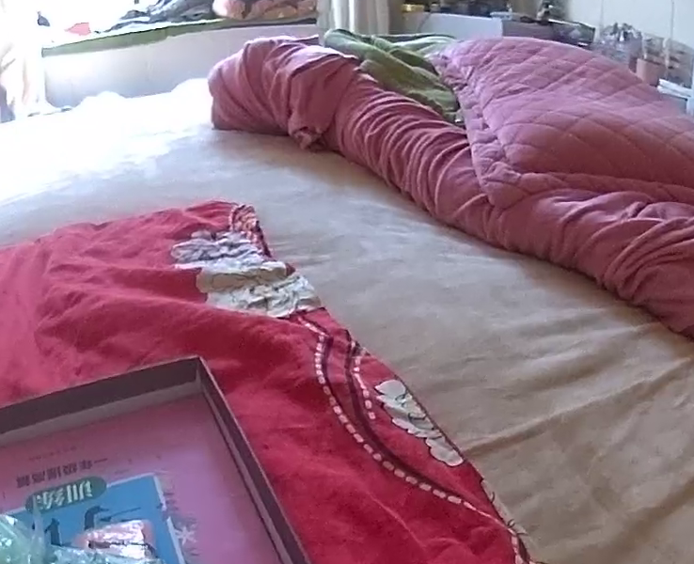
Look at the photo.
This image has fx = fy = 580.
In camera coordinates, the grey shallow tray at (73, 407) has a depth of 34.7 cm.
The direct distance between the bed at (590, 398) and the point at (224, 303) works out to 31.7 cm.
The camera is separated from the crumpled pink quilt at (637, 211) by 56.6 cm.
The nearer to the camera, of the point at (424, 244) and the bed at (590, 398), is the bed at (590, 398).
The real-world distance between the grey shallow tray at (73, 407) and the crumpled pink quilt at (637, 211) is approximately 56.1 cm.
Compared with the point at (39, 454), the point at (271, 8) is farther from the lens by 253.1 cm.
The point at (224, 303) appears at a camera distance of 51.2 cm.
